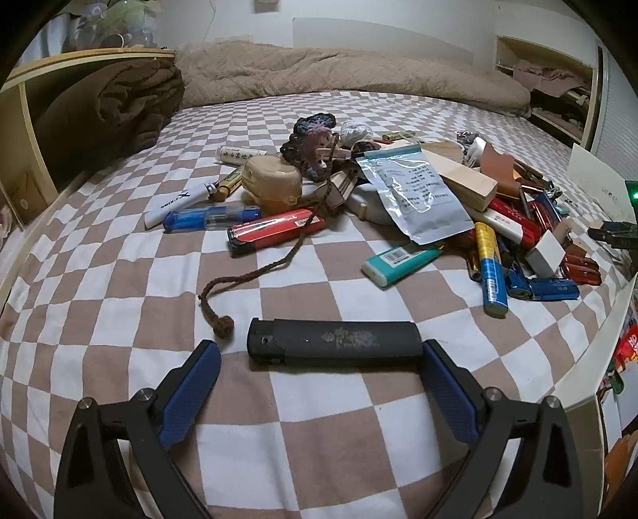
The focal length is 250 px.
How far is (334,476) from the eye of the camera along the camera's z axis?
69 millimetres

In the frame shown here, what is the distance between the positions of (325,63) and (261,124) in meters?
0.631

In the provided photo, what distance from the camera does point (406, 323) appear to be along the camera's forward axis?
0.367ft

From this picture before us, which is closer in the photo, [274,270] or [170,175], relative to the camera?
[274,270]

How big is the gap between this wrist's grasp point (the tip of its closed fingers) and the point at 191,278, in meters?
0.085

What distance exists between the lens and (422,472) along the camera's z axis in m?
0.067

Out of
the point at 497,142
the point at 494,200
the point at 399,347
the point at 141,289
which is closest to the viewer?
the point at 399,347

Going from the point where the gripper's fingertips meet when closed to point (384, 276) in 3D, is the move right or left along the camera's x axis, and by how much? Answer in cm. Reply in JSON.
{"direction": "right", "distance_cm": 4.0}

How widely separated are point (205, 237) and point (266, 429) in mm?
140

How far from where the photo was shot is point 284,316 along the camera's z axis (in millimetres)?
125

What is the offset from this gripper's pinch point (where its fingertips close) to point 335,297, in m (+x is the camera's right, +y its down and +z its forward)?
(0.010, -0.022, 0.005)

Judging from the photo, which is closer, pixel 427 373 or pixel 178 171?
pixel 427 373

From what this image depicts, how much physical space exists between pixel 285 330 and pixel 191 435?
6.5cm

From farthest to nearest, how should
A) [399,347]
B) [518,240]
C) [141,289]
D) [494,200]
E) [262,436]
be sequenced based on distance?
[494,200]
[518,240]
[141,289]
[399,347]
[262,436]

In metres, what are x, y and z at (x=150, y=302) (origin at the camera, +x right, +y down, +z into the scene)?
(-0.102, 0.017, 0.125)

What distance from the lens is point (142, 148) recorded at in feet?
1.213

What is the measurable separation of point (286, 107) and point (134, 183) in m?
0.515

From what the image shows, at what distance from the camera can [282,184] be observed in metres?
0.182

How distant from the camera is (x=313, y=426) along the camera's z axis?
0.085 m

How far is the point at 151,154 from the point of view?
0.342 metres

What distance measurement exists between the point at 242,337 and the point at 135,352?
64mm

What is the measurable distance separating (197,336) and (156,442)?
0.072 metres

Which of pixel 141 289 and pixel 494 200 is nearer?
pixel 141 289

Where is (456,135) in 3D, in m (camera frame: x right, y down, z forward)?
(0.279, -0.277, 0.372)

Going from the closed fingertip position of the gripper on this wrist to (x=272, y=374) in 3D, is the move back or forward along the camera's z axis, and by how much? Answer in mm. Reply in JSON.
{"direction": "back", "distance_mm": 29}

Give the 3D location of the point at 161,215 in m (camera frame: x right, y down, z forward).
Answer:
(-0.139, -0.052, 0.183)

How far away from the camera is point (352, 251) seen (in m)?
0.167
